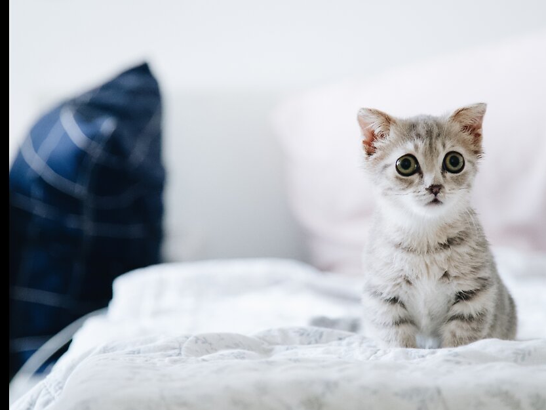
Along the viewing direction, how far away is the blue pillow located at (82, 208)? ~98.4 centimetres.
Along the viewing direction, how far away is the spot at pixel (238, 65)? ~126.5 centimetres.
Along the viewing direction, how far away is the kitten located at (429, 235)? ~65.4 centimetres.
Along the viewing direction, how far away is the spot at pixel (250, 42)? ~126.0 centimetres.
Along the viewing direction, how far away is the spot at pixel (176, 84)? ~125.4 centimetres.
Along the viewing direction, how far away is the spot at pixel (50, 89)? ~121.8 centimetres.
